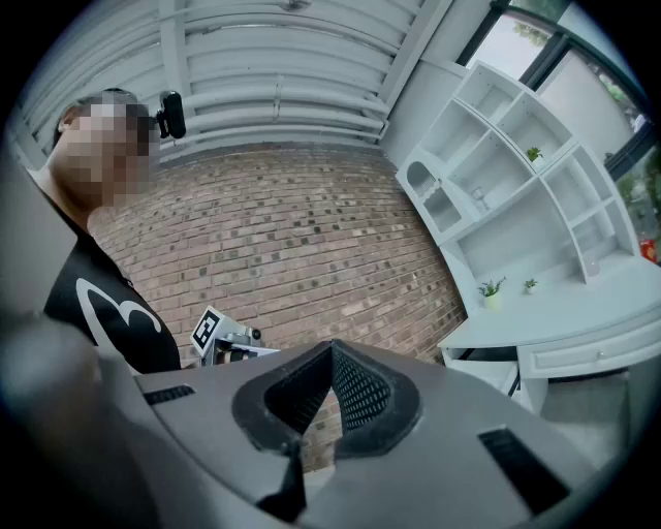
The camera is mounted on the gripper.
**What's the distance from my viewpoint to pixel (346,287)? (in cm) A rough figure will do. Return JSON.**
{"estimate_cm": 78}

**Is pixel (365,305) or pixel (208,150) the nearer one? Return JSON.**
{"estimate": "pixel (365,305)"}

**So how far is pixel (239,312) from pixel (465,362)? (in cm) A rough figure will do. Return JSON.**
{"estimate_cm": 109}

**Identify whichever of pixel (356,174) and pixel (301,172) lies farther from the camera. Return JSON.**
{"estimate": "pixel (356,174)"}

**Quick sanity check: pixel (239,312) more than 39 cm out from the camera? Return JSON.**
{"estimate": true}

